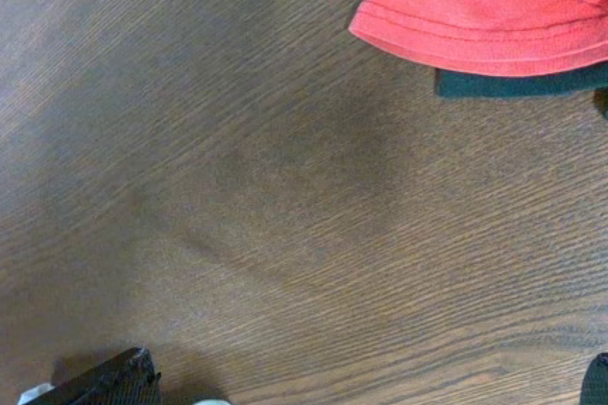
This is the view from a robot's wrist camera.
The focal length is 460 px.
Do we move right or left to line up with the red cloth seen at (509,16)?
Right.
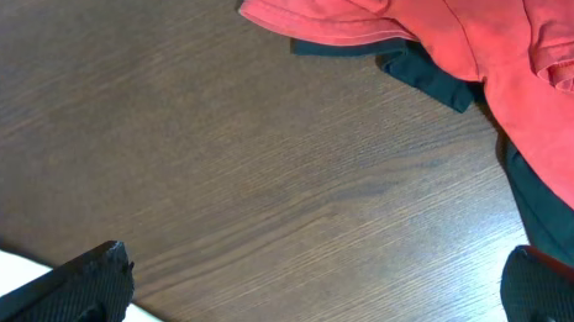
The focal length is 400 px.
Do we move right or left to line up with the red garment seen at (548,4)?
Right.
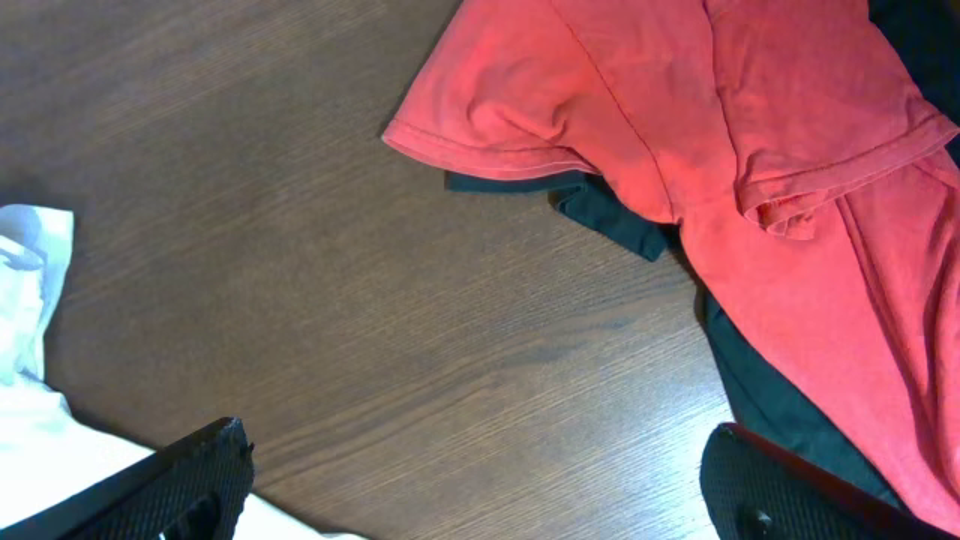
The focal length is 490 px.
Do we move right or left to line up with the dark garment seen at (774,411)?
Right.
